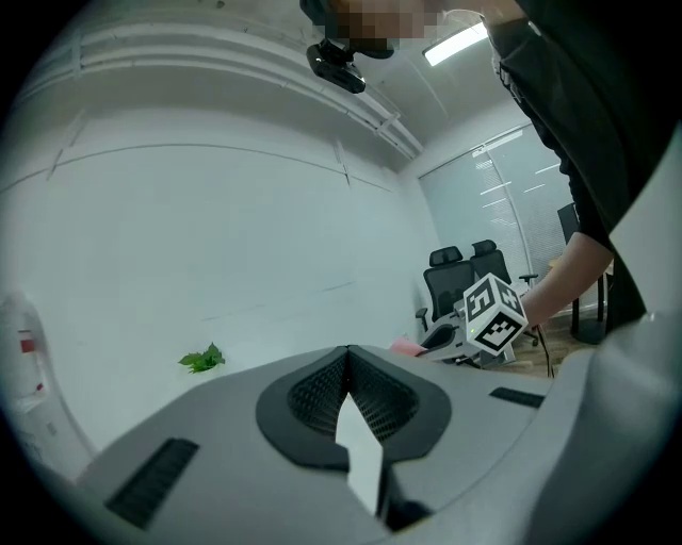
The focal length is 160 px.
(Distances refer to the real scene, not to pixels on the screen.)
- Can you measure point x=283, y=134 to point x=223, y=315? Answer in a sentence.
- I'd say 1425 mm.
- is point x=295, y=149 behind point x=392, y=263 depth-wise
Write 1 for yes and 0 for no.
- 0
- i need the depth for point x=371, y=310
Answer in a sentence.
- The camera is 1276 mm from point x=371, y=310.
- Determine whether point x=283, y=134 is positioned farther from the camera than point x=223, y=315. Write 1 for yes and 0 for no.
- 1
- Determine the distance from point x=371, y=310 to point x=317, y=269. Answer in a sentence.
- My estimate is 567 mm.
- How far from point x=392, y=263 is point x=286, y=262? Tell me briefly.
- 1064 mm
